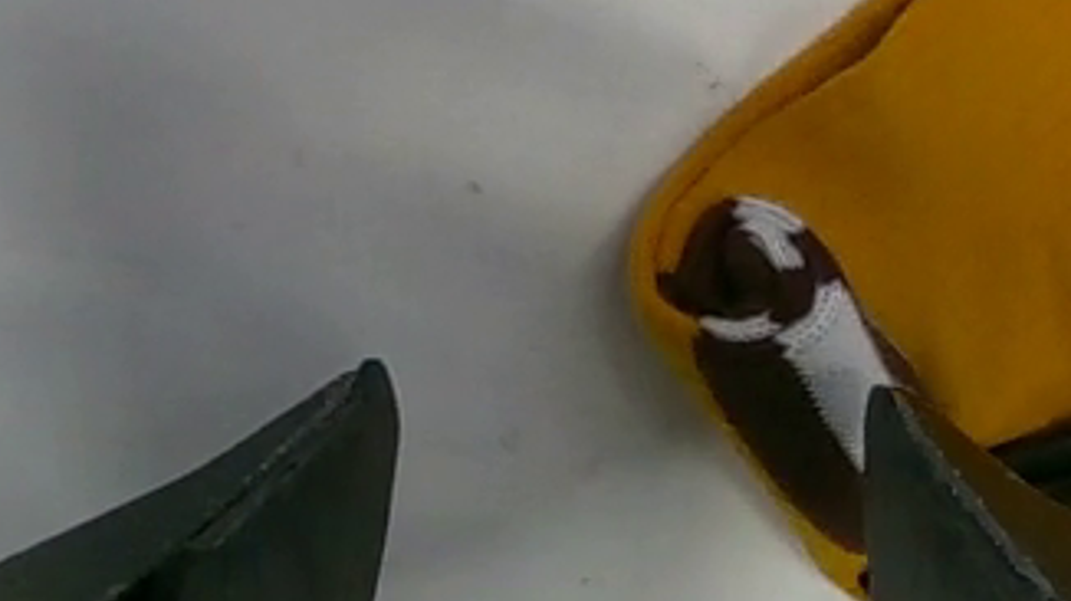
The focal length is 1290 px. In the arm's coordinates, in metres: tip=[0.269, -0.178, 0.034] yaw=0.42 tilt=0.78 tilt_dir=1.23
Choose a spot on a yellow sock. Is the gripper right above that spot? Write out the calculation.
Yellow sock: at (1029, 146)
Spot straight below the gripper: (521, 329)
Offset right in the image ≈ 0.087 m
Offset up in the image ≈ 0.015 m
Image right, in the arm's axes = (cos(yaw), sin(yaw)) = (cos(0.42), sin(0.42)) = (0.913, 0.408)
Image up, in the arm's axes = (-sin(yaw), cos(yaw)) = (-0.408, 0.913)
Move = offset right * image right + offset up * image up = 0.087 * (0.913, 0.408) + 0.015 * (-0.408, 0.913) = (0.073, 0.049) m
Goal = tip + move = (0.269, -0.178) + (0.073, 0.049) = (0.342, -0.129) m
Distance to move = sqrt(0.073^2 + 0.049^2) = 0.088 m
Lined up (within 0.02 m)? 0.088 >= 0.02, so no
